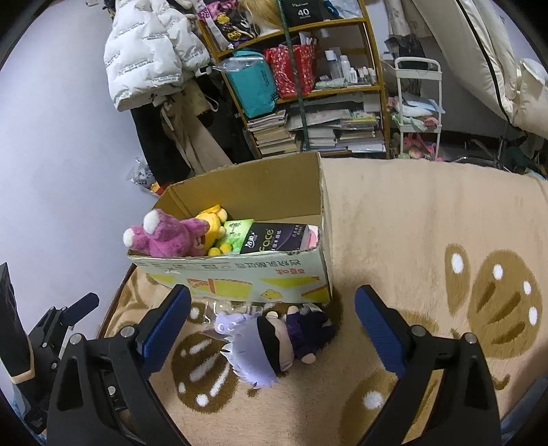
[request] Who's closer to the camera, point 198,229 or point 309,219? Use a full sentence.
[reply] From the camera's viewpoint, the closer of point 198,229 and point 309,219 is point 198,229.
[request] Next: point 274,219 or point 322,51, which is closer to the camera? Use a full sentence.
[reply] Between point 274,219 and point 322,51, the one that comes first in depth is point 274,219.
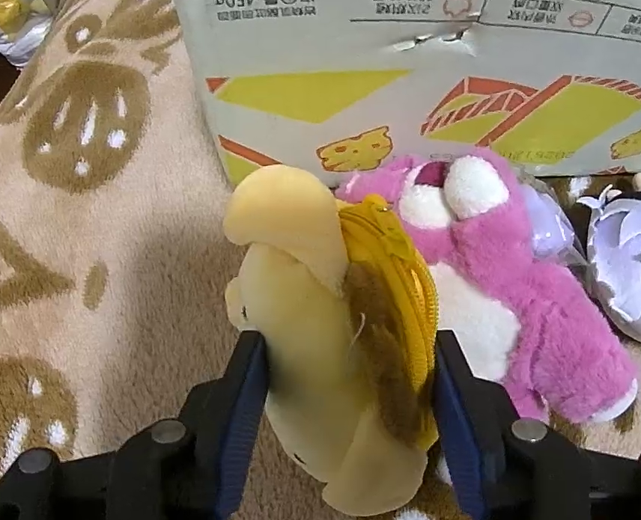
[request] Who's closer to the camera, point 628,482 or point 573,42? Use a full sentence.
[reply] From the camera's viewpoint, the closer of point 628,482 and point 573,42 is point 628,482.
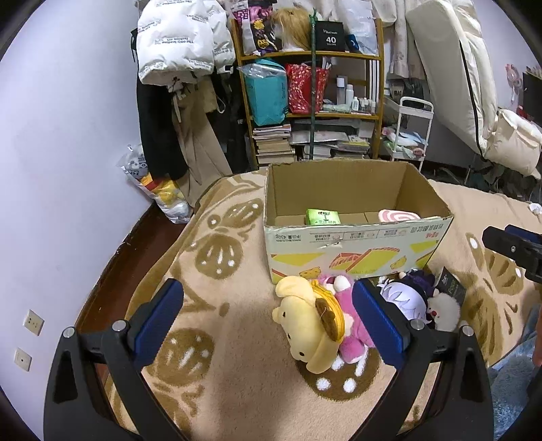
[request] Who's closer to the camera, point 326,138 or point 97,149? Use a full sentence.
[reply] From the camera's viewpoint, the closer of point 326,138 and point 97,149 is point 97,149.
